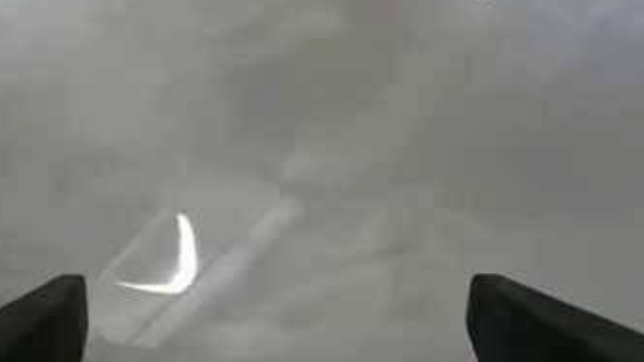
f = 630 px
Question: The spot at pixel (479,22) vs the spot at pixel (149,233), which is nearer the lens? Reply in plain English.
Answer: For the spot at pixel (479,22) versus the spot at pixel (149,233), closer to the camera is the spot at pixel (479,22).

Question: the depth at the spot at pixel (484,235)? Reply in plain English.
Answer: The photo places the spot at pixel (484,235) at a depth of 146 millimeters.

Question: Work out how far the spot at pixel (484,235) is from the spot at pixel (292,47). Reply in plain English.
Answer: The distance separating the spot at pixel (484,235) and the spot at pixel (292,47) is roughly 60 millimeters.

